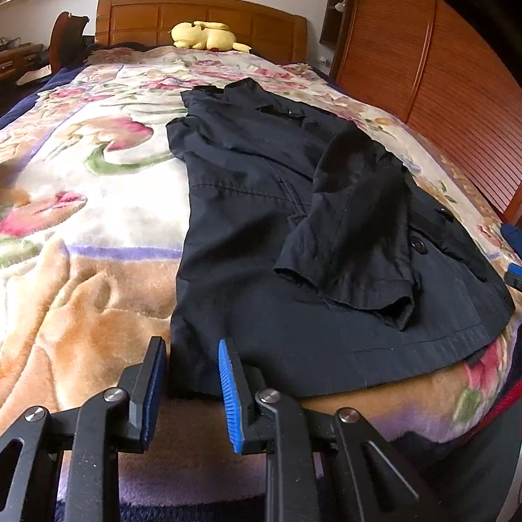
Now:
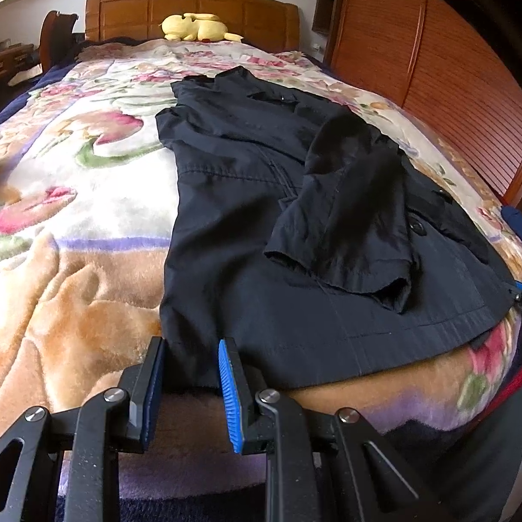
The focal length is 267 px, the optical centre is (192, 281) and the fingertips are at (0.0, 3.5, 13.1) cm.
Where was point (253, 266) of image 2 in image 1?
[263, 282]
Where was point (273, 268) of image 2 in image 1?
[282, 284]
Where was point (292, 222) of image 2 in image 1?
[302, 240]
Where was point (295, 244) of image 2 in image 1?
[304, 261]
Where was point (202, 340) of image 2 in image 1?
[210, 349]
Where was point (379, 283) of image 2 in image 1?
[384, 301]
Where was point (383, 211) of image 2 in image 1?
[389, 233]
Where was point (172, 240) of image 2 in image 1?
[183, 252]
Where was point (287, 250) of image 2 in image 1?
[297, 268]
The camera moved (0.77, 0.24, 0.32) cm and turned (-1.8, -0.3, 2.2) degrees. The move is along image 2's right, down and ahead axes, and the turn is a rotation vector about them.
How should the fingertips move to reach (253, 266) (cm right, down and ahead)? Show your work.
Match in image 1: (263, 282)
Lens distortion: too large to triangulate
Estimated depth ≈ 16.3 cm
Right of the camera = (x − centre x) × depth ÷ focal length = (253 − 192) × 16.3 ÷ 267 = 3.7 cm
Down from the camera = (y − centre y) × depth ÷ focal length = (266 − 281) × 16.3 ÷ 267 = -0.9 cm
From the fingertips = (right, down, depth) − fingertips = (3.7, -0.9, 16.3) − (0.0, 3.5, 13.1) = (3.7, -4.4, 3.2) cm
If I closed now, would that point be between the fingertips? no
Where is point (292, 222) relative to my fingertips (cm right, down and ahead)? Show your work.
Match in image 1: (302, 240)
Lens distortion: small
Corrected for the turn = (302, 240) rotated by (1.8, 0.3, -2.2) degrees = (302, 227)
Parallax in x = 302 − 292 = 10 px
Pixels from centre = 302 − 192 = 110 px
Depth = (focal length × move right − pixels from centre × move ahead) ÷ parallax = (267 × 0.77 − 110 × 0.32) ÷ 10 = (205.59 − 35.2) ÷ 10 = 170.39 ÷ 10 = 17.0 cm
Right of the camera ≈ 6.9 cm
Down from the camera ≈ -4.1 cm
From the fingertips = (right, down, depth) − fingertips = (6.9, -4.1, 17.0) − (0.0, 3.5, 13.1) = (6.9, -7.6, 3.9) cm
If I closed now, would that point be between the fingertips? no
